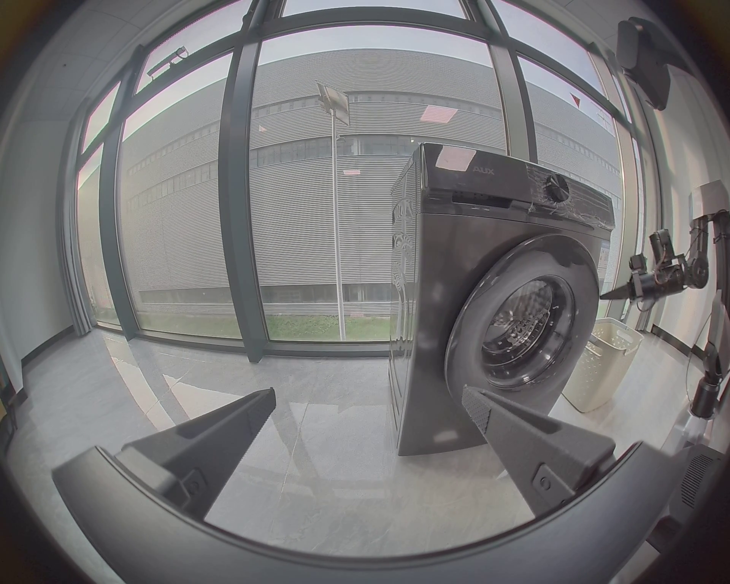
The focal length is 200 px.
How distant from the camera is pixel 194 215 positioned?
2.923 ft

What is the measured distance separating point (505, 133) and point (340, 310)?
4.529 ft

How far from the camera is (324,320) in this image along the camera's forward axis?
1107 mm

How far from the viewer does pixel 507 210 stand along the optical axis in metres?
0.291

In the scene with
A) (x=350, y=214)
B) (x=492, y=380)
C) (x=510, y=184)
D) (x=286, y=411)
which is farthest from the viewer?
(x=350, y=214)

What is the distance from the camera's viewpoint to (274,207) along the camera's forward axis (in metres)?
0.919

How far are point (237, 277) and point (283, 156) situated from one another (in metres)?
0.652

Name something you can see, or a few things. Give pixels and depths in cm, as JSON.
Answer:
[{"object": "washing machine", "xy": [503, 288], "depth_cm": 33.8}]

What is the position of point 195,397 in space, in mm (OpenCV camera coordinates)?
(-816, 516, 705)

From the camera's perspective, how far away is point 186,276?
39.58 inches

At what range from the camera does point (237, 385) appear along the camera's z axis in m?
0.830

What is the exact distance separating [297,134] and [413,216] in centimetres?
89.8

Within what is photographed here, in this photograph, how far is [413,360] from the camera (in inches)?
15.57

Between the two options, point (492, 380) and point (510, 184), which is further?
point (492, 380)

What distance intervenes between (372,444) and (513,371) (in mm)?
515

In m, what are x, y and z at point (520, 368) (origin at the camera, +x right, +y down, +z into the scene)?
(0.452, 0.222, 0.456)

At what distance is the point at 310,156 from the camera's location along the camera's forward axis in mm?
837

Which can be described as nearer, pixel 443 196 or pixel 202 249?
pixel 443 196
